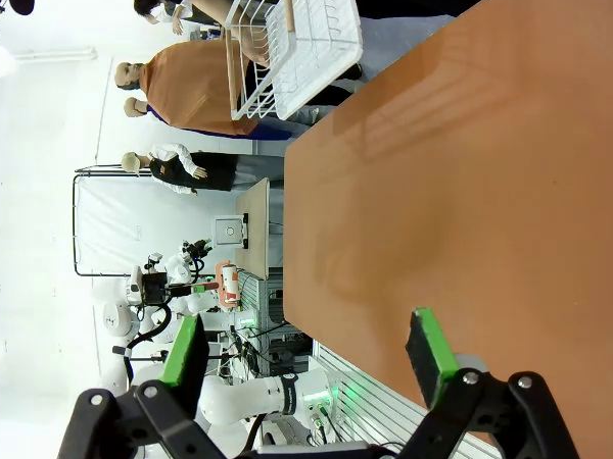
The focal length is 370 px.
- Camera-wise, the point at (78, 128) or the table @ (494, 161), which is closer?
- the table @ (494, 161)
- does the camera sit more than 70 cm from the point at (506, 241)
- no
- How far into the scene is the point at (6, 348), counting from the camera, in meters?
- 2.498 m
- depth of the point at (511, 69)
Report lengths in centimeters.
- 37.9 cm
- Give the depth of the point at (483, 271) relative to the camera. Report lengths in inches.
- 17.1 in
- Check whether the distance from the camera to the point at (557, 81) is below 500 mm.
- yes
